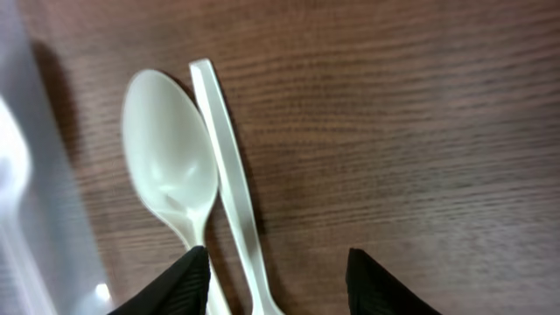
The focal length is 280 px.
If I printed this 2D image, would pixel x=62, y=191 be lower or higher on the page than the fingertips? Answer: Higher.
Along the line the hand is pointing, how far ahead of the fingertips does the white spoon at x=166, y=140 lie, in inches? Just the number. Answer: 1.2
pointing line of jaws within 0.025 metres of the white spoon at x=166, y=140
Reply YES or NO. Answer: NO.
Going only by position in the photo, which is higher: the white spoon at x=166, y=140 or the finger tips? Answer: The white spoon at x=166, y=140.
